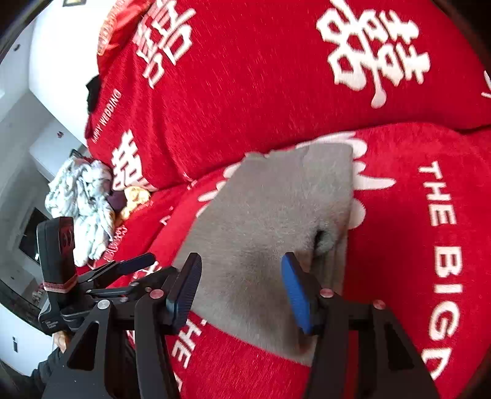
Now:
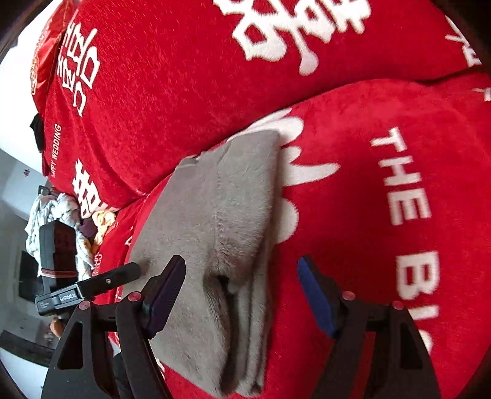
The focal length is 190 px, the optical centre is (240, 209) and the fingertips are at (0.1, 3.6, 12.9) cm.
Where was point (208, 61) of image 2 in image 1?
[302, 73]
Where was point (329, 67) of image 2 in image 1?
[393, 105]
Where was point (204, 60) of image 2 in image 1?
[299, 71]
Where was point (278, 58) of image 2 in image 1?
[358, 89]
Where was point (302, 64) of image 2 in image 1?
[374, 98]
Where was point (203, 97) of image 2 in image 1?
[289, 103]
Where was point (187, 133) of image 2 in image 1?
[263, 130]
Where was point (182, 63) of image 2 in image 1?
[279, 67]
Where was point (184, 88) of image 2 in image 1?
[274, 89]
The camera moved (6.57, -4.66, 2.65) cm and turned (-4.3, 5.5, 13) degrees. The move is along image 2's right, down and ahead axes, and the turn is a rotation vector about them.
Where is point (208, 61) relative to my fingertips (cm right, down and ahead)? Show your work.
Same point in image 1: (302, 73)
Lens distortion: too large to triangulate
Depth by eye ≈ 18.9 cm
Right of the camera ≈ -4.2 cm
Down from the camera ≈ -19.5 cm
From the fingertips = (right, down, depth) − fingertips = (-4.2, -19.5, 18.9) − (0.1, 3.6, 12.9) = (-4.3, -23.1, 6.0) cm
Between the fingers? no
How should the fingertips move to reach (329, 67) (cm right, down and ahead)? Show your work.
Same point in image 1: (393, 105)
Lens distortion: too large to triangulate
Depth by eye ≈ 17.1 cm
Right of the camera ≈ 11.4 cm
Down from the camera ≈ -18.3 cm
From the fingertips = (right, down, depth) − fingertips = (11.4, -18.3, 17.1) − (0.1, 3.6, 12.9) = (11.3, -21.9, 4.2) cm
Between the fingers? no
